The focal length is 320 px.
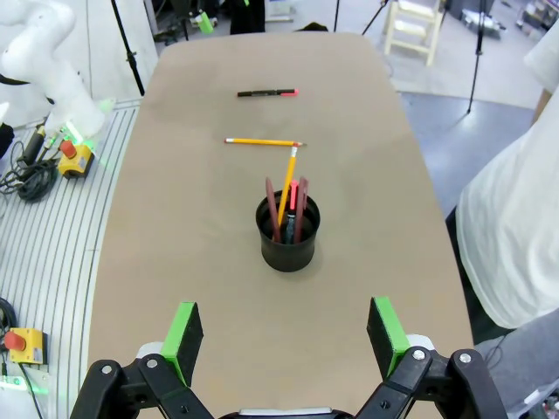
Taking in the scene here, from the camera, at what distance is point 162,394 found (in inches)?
3.06

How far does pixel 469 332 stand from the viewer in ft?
1.348

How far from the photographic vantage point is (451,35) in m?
2.568

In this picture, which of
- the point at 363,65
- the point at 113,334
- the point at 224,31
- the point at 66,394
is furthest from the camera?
the point at 224,31

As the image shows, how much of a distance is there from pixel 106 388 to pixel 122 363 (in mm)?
406

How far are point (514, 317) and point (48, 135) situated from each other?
1262mm

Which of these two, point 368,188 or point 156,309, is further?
point 368,188

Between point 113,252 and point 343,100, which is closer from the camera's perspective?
point 113,252

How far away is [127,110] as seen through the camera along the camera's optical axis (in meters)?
0.866

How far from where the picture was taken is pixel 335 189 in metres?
0.543

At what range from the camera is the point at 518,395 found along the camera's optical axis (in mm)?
1033

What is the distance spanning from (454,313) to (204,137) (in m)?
0.555

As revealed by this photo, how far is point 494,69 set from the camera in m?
2.270

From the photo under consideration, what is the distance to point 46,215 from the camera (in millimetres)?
687

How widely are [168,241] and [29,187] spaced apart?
585mm

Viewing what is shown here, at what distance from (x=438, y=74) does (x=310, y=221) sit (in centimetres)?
244.8

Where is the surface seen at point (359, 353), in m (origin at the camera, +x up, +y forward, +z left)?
(-0.188, 0.408, -0.111)

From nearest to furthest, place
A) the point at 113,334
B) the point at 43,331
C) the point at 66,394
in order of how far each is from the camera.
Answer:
the point at 113,334
the point at 66,394
the point at 43,331

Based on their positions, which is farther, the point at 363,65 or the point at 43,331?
the point at 363,65

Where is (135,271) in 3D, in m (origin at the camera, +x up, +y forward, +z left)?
(-0.083, 0.475, 0.233)

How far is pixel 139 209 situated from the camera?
531 mm

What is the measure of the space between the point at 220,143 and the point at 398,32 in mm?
2645

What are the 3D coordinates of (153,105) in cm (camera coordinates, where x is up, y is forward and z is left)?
(26.7, 67.0, 29.5)
